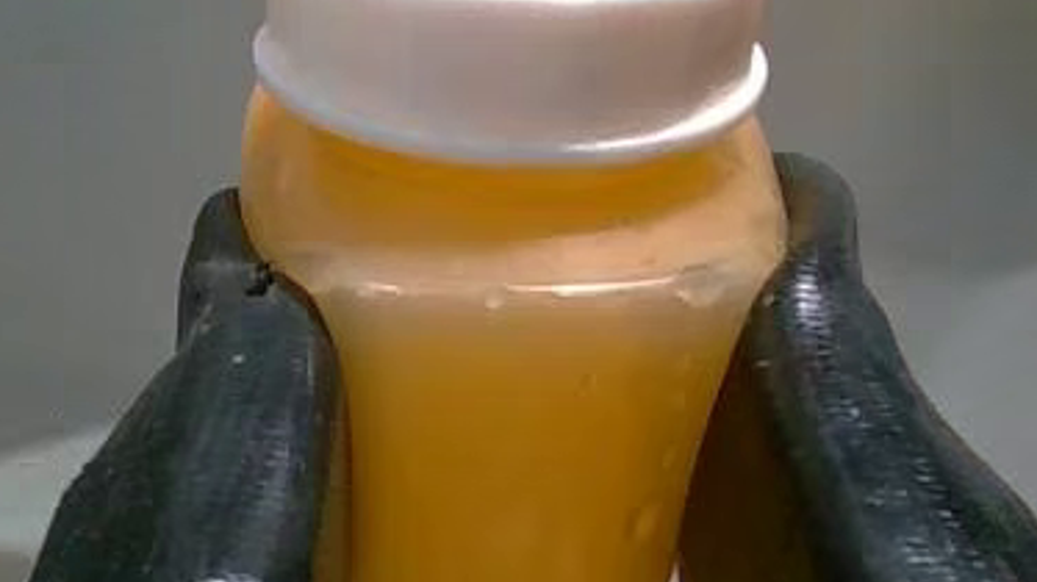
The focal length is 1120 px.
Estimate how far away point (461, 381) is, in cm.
7.0
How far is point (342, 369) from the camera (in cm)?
7.2
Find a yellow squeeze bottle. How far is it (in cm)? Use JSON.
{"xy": [508, 170], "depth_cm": 6.7}
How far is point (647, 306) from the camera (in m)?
0.069
